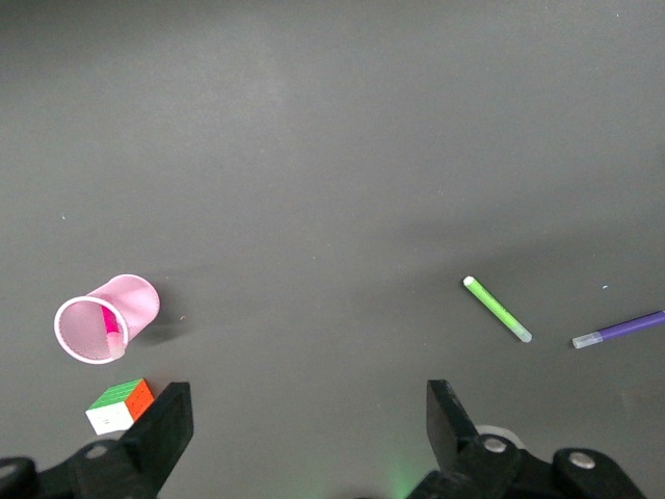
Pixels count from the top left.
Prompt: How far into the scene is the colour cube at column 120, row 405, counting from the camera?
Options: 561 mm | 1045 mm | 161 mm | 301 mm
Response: 561 mm

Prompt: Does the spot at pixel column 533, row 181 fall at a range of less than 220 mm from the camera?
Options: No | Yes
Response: No

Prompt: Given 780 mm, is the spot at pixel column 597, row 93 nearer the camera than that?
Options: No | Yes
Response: Yes

